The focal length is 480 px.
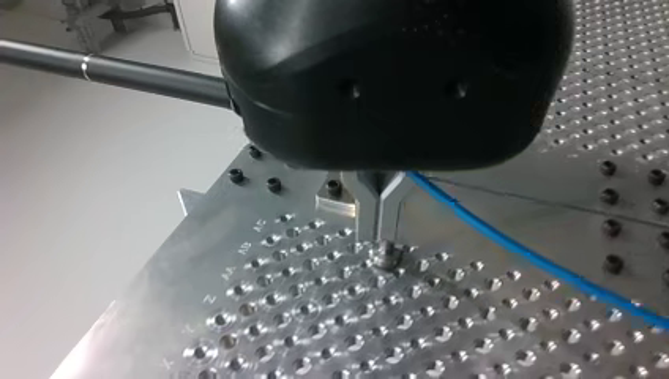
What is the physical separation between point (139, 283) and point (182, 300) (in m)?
0.030

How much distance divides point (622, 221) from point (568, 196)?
1.35 inches

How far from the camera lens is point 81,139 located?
5.102ft

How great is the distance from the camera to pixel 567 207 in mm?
309

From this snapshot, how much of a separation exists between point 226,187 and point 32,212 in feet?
4.105

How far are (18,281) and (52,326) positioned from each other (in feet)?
0.593

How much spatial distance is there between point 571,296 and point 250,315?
0.173m

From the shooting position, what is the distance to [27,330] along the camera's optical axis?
1060 millimetres

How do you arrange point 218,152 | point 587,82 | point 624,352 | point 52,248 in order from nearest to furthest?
point 624,352 < point 587,82 < point 52,248 < point 218,152

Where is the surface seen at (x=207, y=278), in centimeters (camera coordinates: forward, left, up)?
(27.5, 7.5, -4.5)

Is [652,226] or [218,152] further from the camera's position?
[218,152]

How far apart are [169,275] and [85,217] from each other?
1.184 metres

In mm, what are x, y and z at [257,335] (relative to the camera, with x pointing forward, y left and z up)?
(247, 41, -70)

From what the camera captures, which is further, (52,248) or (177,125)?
(177,125)

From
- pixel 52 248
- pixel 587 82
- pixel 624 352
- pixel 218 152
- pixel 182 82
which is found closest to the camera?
pixel 624 352

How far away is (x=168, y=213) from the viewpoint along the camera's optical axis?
131.0 centimetres

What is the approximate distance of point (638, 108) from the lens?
390 mm

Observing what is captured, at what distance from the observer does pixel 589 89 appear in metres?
0.412

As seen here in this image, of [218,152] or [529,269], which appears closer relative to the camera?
[529,269]

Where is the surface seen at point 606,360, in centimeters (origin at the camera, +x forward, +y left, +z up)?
(23.1, -12.9, -7.7)

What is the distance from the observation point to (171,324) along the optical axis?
0.832 feet

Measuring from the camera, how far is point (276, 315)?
25.6 centimetres

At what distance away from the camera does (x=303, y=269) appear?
0.913 feet
